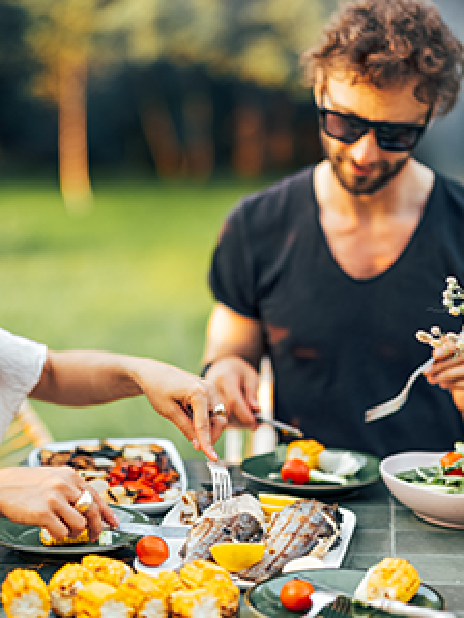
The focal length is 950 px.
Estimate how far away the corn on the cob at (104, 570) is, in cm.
151.6
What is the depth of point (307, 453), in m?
2.150
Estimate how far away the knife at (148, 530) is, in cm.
182.1
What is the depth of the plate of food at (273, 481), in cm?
212.5
